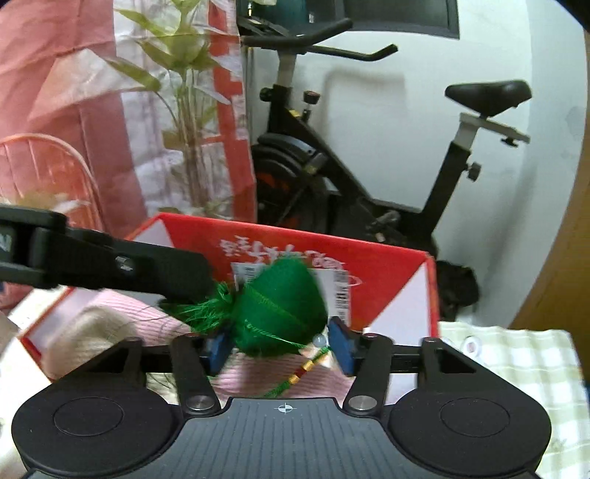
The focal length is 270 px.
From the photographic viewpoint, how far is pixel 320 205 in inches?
37.02

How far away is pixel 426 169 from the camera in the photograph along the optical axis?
895 mm

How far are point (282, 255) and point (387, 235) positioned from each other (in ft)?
1.440

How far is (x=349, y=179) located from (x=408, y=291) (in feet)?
2.207

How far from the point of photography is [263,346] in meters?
0.118

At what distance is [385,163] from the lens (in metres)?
0.980

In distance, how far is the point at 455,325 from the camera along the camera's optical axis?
310 millimetres

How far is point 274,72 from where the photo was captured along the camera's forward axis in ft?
3.025

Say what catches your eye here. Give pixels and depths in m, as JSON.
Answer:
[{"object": "exercise bike", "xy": [335, 167], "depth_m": 0.840}, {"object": "leafy houseplant", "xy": [184, 110], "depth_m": 0.622}]

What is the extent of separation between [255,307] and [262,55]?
1.163 meters

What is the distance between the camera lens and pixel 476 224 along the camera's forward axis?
86.8 centimetres

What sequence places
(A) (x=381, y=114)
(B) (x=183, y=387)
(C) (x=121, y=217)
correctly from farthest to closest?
(A) (x=381, y=114) > (C) (x=121, y=217) > (B) (x=183, y=387)

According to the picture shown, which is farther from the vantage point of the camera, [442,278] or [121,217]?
[442,278]

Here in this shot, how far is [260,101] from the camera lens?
0.910 meters

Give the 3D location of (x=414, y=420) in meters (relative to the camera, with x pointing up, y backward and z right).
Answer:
(-0.036, -0.047, 0.029)

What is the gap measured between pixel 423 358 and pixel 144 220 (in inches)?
28.37

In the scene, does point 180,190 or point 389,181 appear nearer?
point 180,190

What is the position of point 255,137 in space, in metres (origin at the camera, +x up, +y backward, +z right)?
(0.444, -0.944, -0.100)
